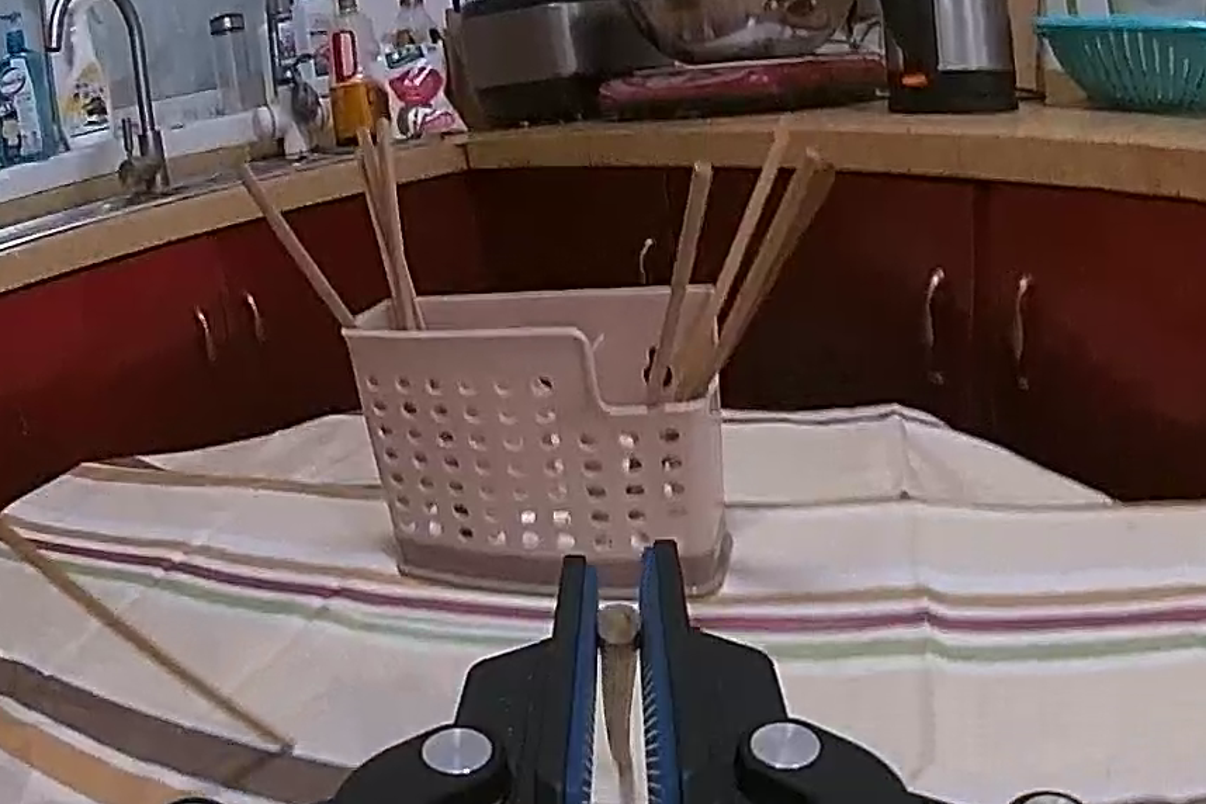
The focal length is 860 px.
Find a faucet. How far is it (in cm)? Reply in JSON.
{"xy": [145, 163], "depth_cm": 121.8}
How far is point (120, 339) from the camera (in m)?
0.857
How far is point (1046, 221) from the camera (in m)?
0.635
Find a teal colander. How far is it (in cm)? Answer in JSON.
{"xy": [1129, 62], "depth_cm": 77.3}
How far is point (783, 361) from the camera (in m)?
0.879
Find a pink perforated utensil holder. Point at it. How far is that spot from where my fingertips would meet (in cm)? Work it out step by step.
Where the fingertips would meet: pixel (621, 604), depth ≈ 12.9 cm
Pink perforated utensil holder: pixel (520, 442), depth ≈ 41.8 cm
Forward = object depth − fingertip depth = 41.8 − 12.9 = 28.9 cm
Right of the fingertips ≈ -4.7 cm
Down from the fingertips ≈ 0.0 cm
Straight-line distance = √(forward² + right² + down²) = √(28.9² + (-4.7)² + 0.0²) = 29.3 cm
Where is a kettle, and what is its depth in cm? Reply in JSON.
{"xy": [949, 49], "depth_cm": 80.0}
